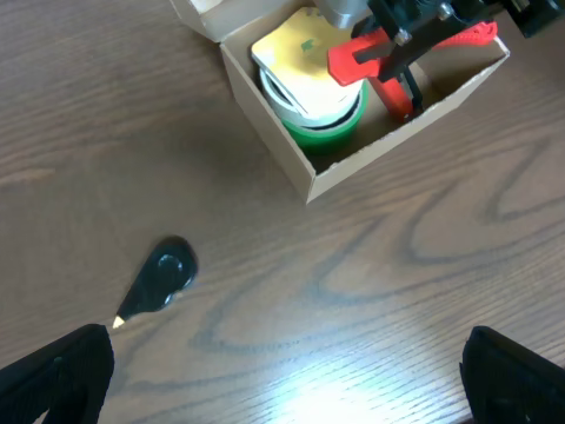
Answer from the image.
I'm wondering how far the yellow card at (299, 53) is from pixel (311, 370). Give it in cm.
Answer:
approx. 27.6 centimeters
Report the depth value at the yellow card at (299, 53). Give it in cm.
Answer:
approx. 30.7 centimeters
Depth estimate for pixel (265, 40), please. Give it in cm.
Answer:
approx. 31.2 centimeters
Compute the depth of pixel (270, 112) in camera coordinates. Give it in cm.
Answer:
approx. 28.5 centimeters
